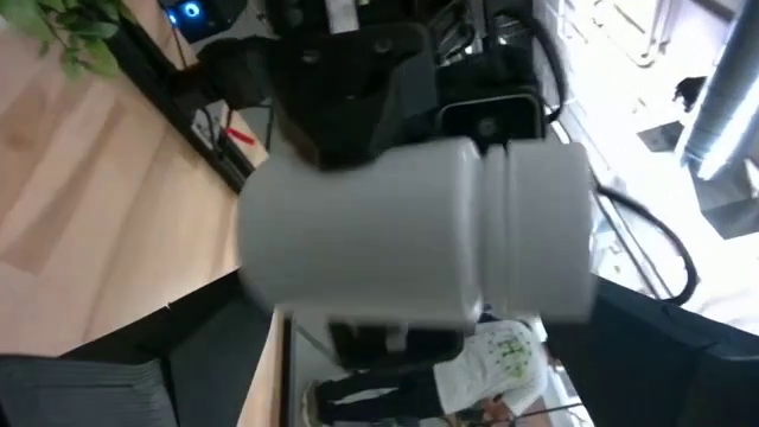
Input: can u tell if the small green plant is left or right of gripper
Return JSON.
Output: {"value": "left"}
Input: Which way, up or down in the wrist camera picture, should the jaws move so they point straight at the small green plant? Return JSON.
Output: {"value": "up"}
Input: find the forward offset of the small green plant from the fingertips along the gripper's pointing direction
(Unit: centimetres) Return JSON.
Output: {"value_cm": 20.8}
